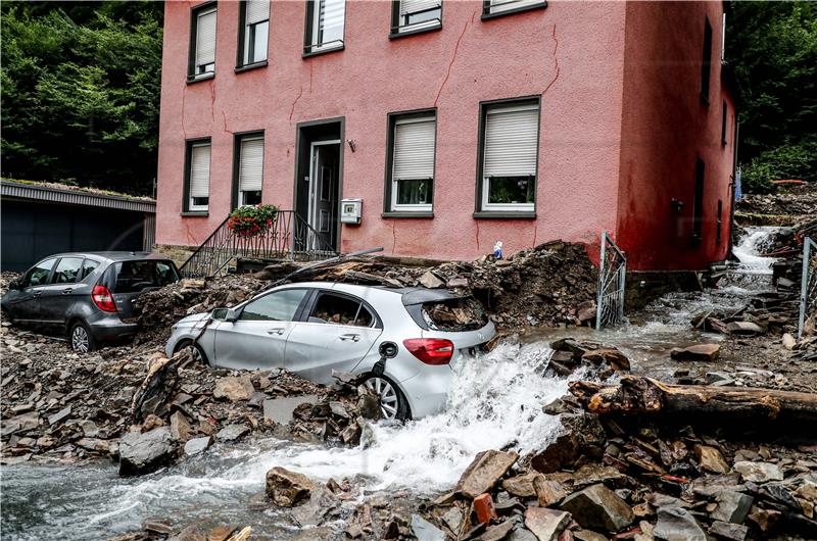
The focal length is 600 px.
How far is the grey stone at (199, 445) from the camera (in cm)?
593.2
